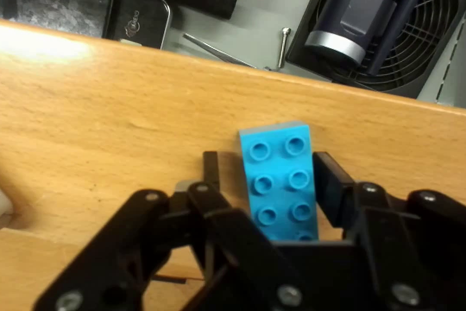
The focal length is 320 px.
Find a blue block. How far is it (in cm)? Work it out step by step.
Location: (282, 185)
Edge pixels: (247, 189), (313, 180)
Apparent size = sqrt((313 - 247)^2 + (189 - 180)^2) = 67 px
Physical size ≈ 3.3 cm
Depth = focal length * physical size / apparent size = 320 * 3.3 / 67 = 15.8 cm
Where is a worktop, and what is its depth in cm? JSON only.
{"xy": [105, 108], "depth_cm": 17.5}
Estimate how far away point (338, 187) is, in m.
0.133
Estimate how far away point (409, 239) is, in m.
0.089
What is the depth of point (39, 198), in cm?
19.1
